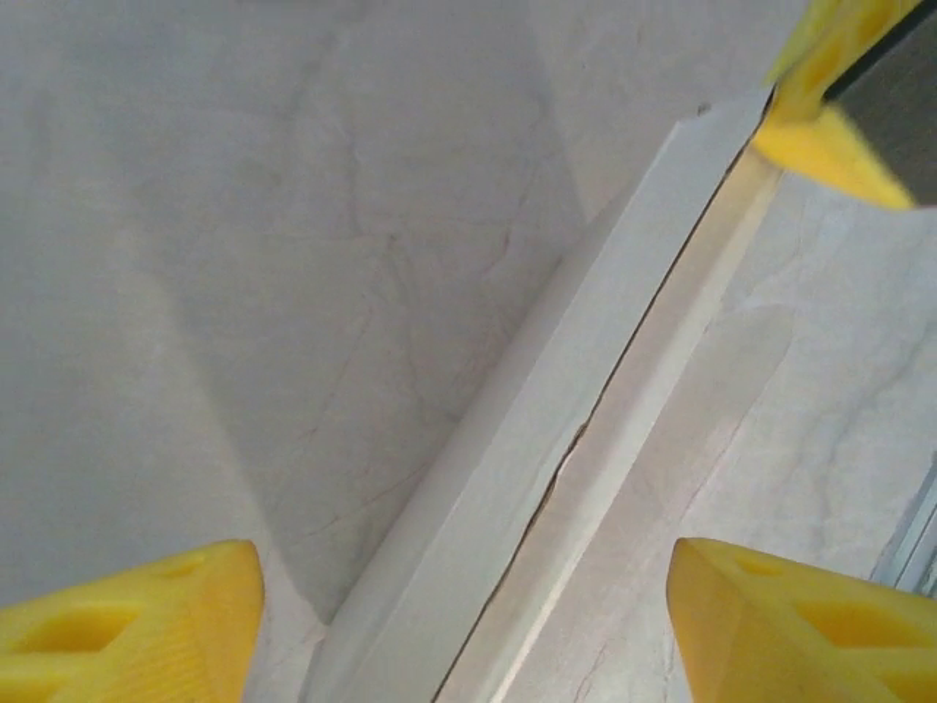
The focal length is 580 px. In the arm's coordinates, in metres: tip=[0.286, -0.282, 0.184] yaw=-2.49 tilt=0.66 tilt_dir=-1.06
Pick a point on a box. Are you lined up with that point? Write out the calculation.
Box: at (542, 469)
Where the gripper would land if lowered straight down: (445, 540)
Error right in the picture: about 0.021 m
Error up in the picture: about 0.016 m
Picture right, in the arm's axes = (cos(yaw), sin(yaw)) = (cos(-2.49), sin(-2.49)) = (-0.795, -0.606)
Picture up, in the arm's axes = (-sin(yaw), cos(yaw)) = (0.606, -0.795)
Move = error right * picture right + error up * picture up = 0.021 * (-0.795, -0.606) + 0.016 * (0.606, -0.795) = (-0.007, -0.025) m
Goal = tip + move = (0.286, -0.282) + (-0.007, -0.025) = (0.279, -0.307) m
Length of the move = sqrt((-0.007)^2 + (-0.025)^2) = 0.026 m
Lined up (within 0.02 m)? 0.026 >= 0.02, so no
